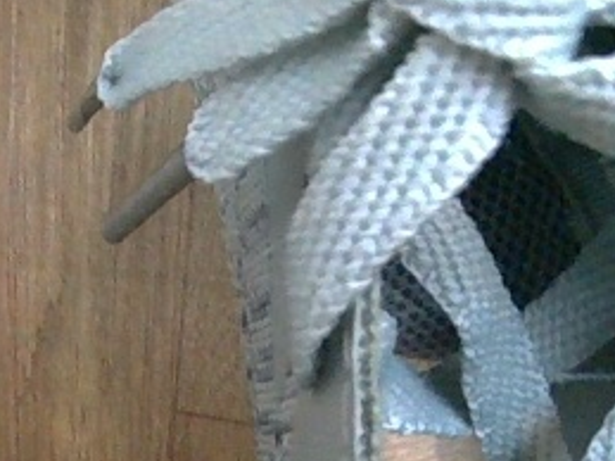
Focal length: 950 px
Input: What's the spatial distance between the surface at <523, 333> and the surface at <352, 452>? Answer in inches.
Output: Approximately 2.1 inches.
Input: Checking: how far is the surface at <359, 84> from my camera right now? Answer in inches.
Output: It's about 3.2 inches away.
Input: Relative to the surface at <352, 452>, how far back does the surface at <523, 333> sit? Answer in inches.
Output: Around 1.9 inches deeper.
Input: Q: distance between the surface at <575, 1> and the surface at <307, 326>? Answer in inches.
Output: 1.3 inches
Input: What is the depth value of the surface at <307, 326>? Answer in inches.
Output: Estimated at 3.2 inches.
